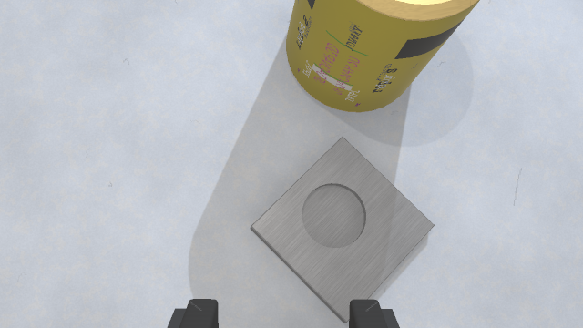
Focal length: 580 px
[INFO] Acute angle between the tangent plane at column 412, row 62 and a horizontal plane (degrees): 90°
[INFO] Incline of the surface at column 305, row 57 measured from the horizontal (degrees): 90°
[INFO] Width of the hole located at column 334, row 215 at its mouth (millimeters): 33 mm
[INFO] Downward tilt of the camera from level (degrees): 74°
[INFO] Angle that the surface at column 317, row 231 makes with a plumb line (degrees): 90°
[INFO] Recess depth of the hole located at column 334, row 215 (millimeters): 5 mm
